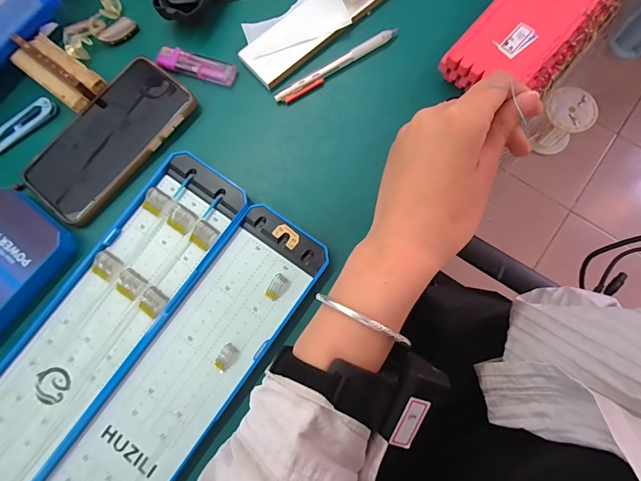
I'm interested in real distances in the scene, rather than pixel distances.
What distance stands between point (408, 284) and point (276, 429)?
110 millimetres

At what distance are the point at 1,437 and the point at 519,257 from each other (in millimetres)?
1136

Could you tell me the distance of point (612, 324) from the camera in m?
0.246

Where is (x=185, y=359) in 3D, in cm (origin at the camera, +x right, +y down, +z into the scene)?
(-11.3, 10.0, 31.1)

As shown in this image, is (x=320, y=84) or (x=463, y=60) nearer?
(x=463, y=60)

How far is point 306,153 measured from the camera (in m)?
0.351

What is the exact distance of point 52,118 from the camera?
382mm

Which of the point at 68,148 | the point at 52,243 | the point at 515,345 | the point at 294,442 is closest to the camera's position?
the point at 294,442

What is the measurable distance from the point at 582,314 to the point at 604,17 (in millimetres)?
288

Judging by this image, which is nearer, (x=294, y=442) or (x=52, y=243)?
(x=294, y=442)

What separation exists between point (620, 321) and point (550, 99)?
1.007 m

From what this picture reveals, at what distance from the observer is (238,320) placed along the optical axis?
313mm

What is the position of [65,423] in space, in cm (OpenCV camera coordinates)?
(-20.9, 15.0, 31.0)

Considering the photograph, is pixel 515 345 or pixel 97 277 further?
pixel 97 277

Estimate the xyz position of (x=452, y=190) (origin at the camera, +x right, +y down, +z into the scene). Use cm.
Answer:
(7.8, -3.0, 21.0)

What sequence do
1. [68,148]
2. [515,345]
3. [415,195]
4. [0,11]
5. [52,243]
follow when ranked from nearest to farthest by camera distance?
[415,195], [515,345], [52,243], [0,11], [68,148]

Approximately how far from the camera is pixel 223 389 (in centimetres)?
30.0

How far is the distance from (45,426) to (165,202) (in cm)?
20.8

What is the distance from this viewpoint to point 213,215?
333mm

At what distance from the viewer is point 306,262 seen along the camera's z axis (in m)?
0.316

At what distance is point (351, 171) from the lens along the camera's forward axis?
1.122 ft

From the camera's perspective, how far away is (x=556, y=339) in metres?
0.271

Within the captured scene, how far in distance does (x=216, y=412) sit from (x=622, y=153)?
1429 mm
